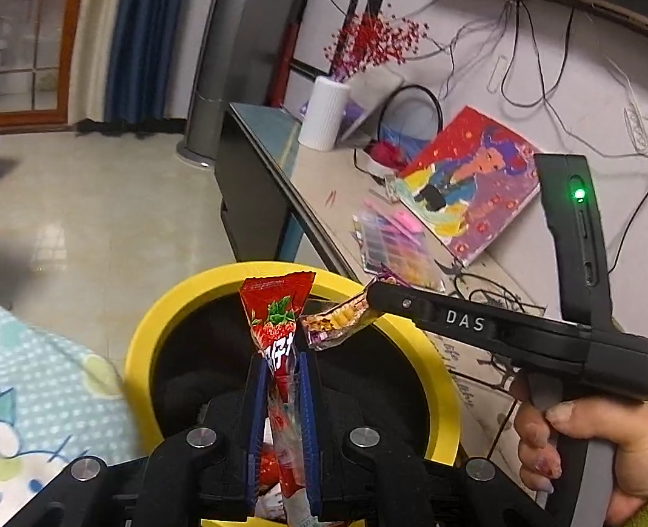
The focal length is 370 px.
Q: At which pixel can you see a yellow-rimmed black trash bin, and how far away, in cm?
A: x=183, y=310, 30.0 centimeters
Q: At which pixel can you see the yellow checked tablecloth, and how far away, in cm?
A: There isn't a yellow checked tablecloth in this view.
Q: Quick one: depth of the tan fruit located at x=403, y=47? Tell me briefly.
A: There isn't a tan fruit in this view.
